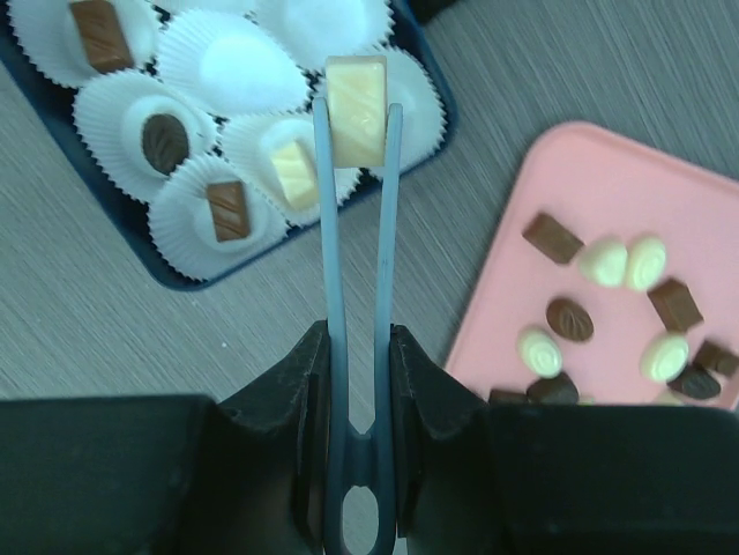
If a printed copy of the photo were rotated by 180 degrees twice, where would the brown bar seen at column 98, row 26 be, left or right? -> left
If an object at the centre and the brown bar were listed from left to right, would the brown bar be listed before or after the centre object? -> before
